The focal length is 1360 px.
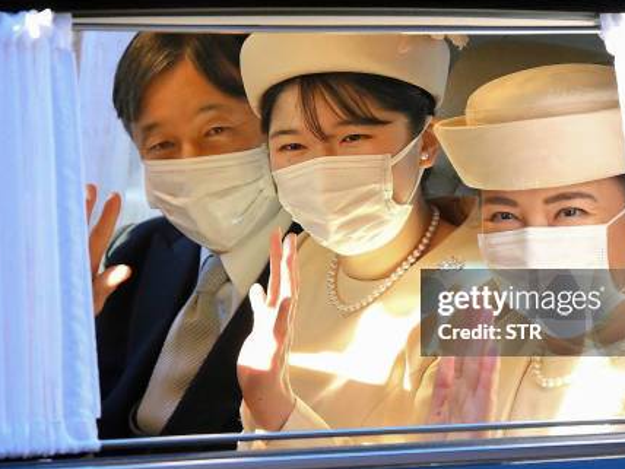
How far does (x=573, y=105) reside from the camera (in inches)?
104

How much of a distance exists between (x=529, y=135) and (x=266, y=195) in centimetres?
56

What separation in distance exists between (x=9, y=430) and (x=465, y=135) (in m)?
1.10

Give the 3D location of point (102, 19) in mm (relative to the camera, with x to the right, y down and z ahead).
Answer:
(-350, -358, 2278)

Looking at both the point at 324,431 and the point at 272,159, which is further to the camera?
the point at 272,159

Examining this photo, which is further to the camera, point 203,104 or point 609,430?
point 203,104

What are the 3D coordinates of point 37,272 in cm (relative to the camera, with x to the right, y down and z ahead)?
(-44, 6, 221)

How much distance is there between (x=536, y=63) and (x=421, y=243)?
1.47ft

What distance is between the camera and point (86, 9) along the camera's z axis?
225cm

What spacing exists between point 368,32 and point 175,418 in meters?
0.83

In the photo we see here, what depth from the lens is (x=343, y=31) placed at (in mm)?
2364

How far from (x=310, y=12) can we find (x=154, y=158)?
652 millimetres

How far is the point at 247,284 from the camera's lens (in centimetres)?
287

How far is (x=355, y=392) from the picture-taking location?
2.71m

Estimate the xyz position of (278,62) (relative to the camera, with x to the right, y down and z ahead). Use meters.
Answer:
(-0.07, -0.34, 2.66)

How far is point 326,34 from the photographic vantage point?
8.00 feet

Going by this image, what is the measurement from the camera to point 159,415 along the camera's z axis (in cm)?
265

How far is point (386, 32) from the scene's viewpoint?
240cm

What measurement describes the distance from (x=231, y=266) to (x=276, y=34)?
0.64 m

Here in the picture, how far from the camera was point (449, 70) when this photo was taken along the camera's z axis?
2688 mm
